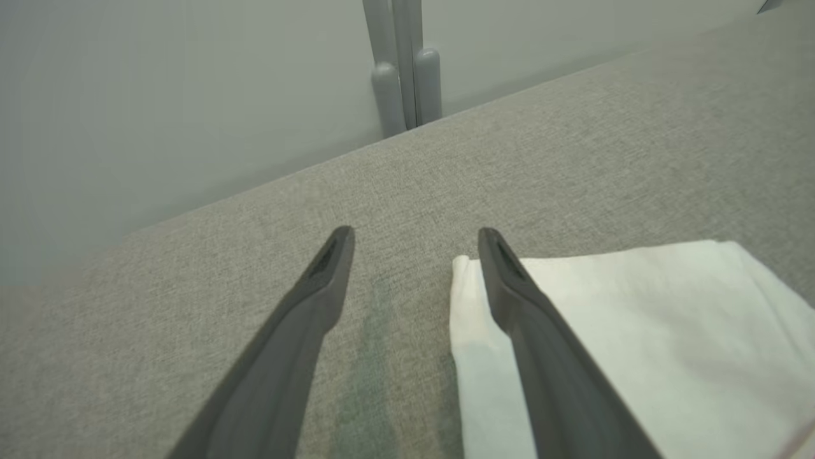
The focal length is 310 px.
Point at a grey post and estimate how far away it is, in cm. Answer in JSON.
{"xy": [404, 64], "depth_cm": 44.7}
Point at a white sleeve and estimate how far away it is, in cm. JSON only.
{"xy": [636, 331], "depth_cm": 11.5}
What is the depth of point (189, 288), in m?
0.145
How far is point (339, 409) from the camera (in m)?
0.110
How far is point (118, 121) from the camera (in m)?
0.362
